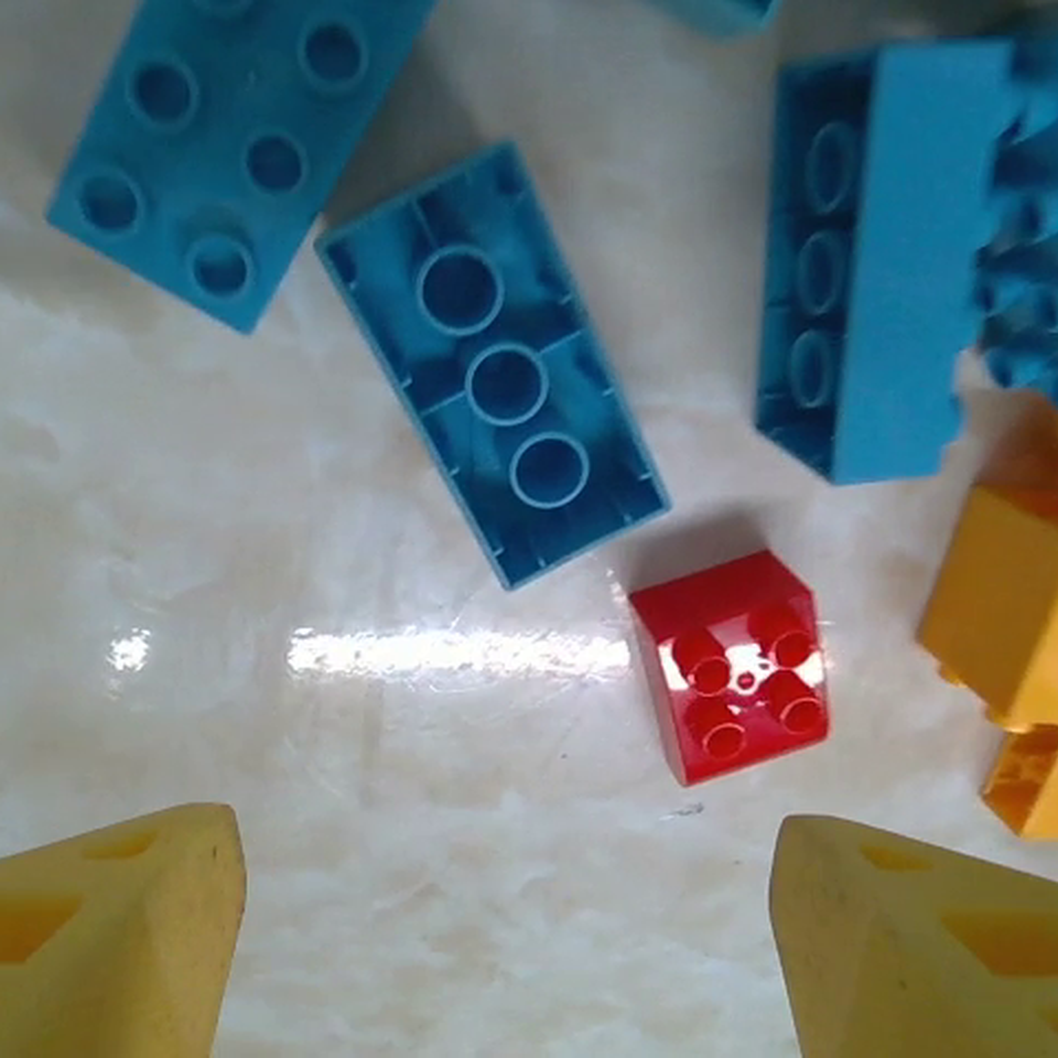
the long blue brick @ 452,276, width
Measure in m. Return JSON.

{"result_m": 0.031}

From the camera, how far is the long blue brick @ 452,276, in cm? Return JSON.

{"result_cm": 13.1}

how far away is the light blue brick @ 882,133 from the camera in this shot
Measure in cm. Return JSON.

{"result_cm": 11.9}

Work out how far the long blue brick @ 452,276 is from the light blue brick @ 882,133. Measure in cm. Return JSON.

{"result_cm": 6.4}

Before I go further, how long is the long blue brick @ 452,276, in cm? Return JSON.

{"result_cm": 6.3}

